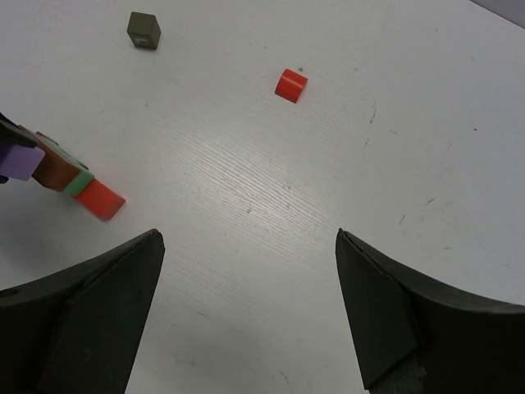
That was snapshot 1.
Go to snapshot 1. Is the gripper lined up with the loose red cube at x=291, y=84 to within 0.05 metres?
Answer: No
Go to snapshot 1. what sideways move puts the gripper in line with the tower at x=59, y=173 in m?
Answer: Left 0.18 metres
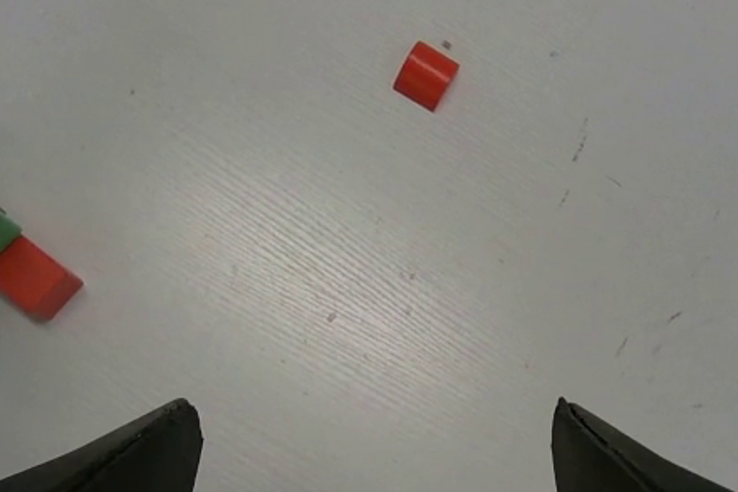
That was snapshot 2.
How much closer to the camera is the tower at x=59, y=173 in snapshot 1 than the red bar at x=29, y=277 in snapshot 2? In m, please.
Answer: 0.05 metres
